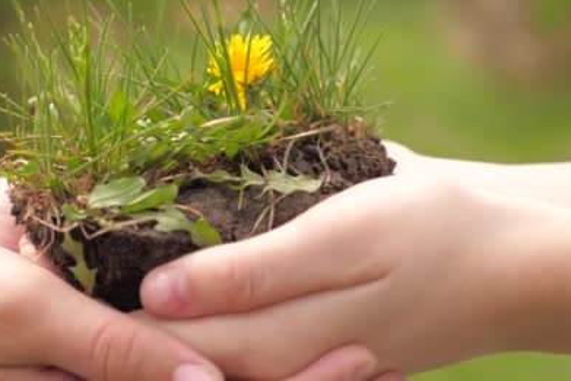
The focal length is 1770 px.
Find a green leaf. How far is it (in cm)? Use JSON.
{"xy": [184, 224], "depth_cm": 58.3}
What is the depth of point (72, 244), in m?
0.584
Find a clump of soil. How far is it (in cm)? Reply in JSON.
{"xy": [215, 208], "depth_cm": 59.9}
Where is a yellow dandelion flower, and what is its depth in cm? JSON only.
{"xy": [243, 64], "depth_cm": 63.5}
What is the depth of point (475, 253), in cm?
61.8
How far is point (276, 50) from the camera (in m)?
0.641
